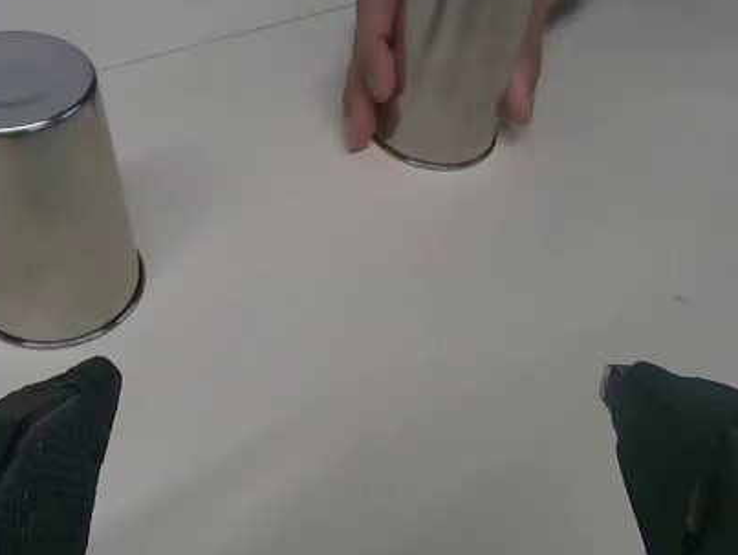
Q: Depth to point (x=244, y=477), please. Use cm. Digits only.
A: 21.2
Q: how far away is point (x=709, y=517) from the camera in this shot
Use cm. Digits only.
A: 7.7
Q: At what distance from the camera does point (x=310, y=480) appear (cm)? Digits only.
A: 21.3
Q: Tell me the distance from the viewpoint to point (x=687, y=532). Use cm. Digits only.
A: 8.0
